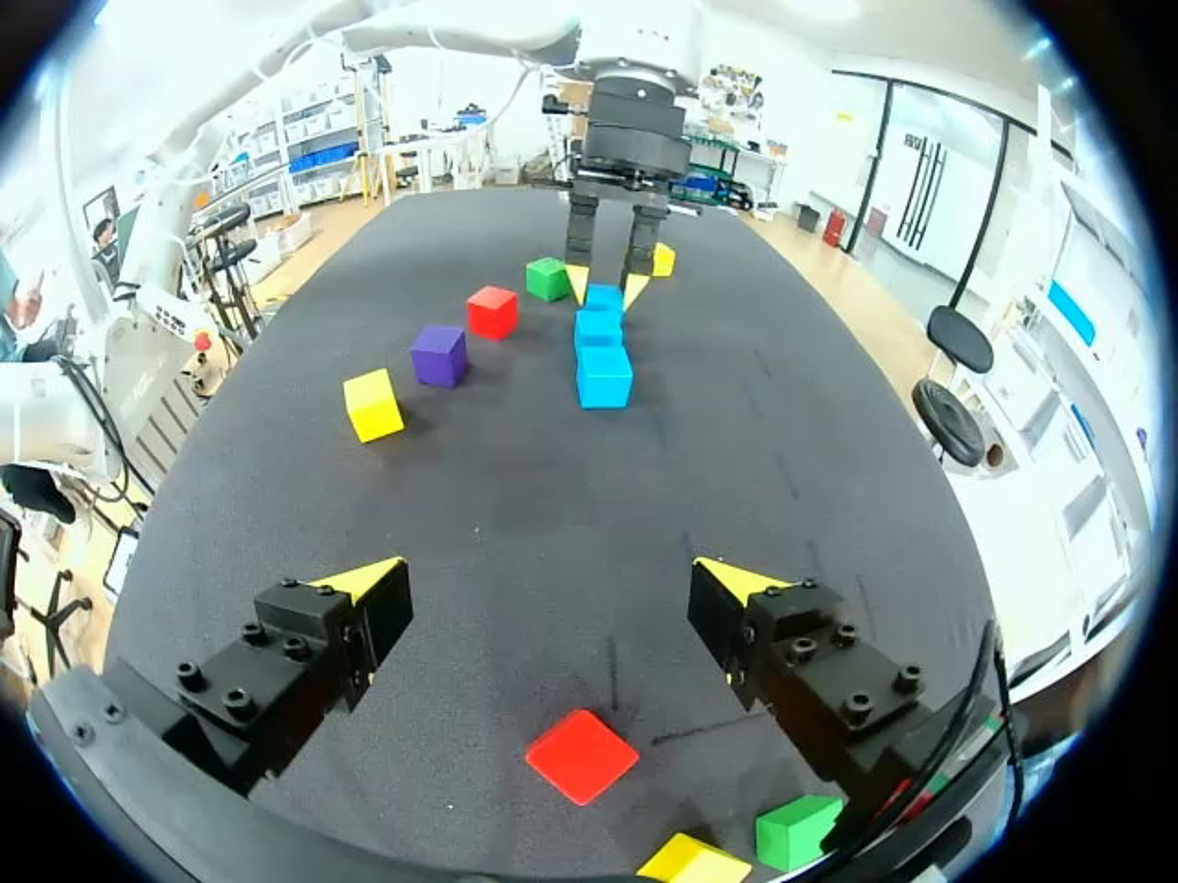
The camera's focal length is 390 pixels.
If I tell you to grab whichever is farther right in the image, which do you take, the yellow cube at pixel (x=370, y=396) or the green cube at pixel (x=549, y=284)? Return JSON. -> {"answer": "the green cube"}
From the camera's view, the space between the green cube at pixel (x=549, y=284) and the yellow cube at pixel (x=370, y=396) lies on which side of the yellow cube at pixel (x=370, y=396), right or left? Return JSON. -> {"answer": "right"}
